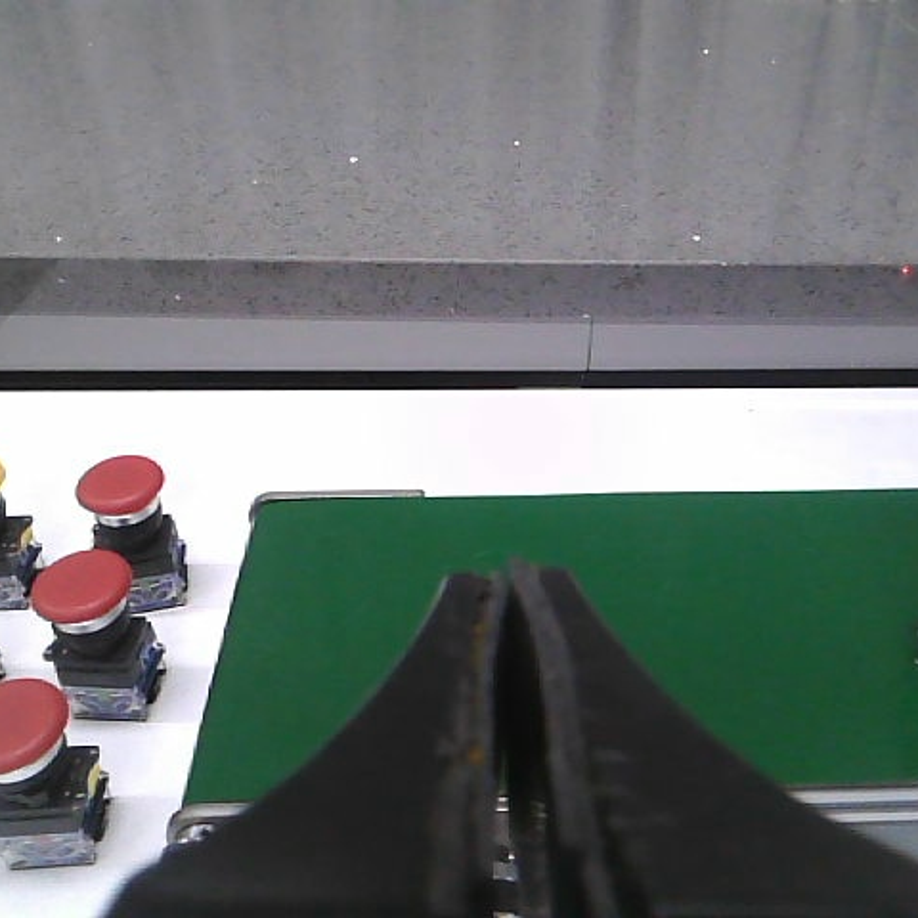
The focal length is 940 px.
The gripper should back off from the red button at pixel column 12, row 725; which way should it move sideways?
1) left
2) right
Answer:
2
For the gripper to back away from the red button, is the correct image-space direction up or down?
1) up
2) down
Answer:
1
